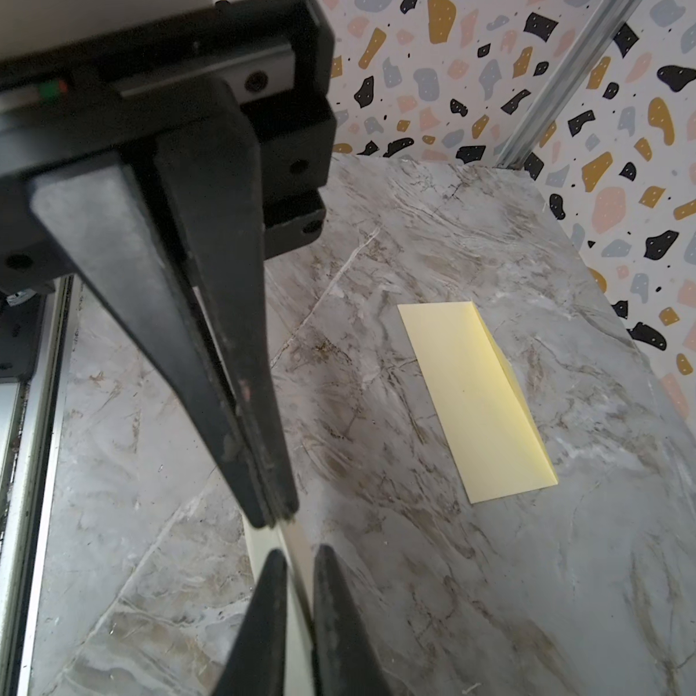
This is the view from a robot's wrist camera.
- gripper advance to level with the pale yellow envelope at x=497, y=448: 25.7 centimeters
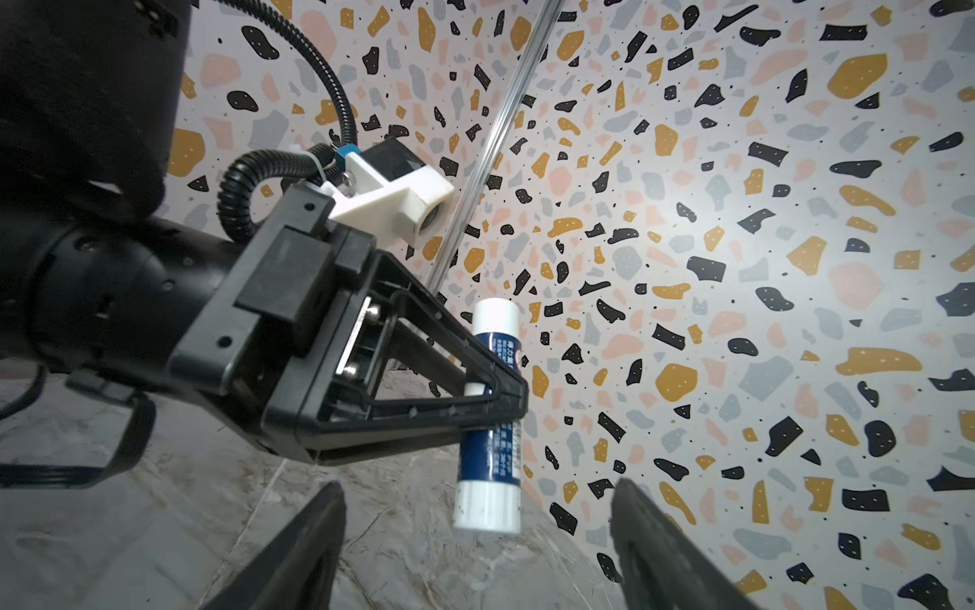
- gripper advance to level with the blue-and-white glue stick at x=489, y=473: 2.4 centimeters
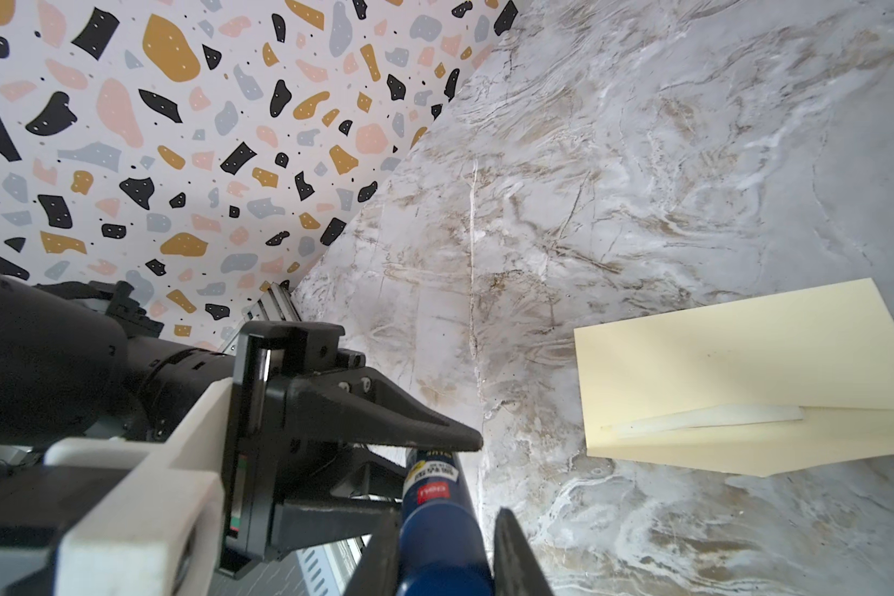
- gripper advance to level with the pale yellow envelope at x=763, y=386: 16.8 centimeters
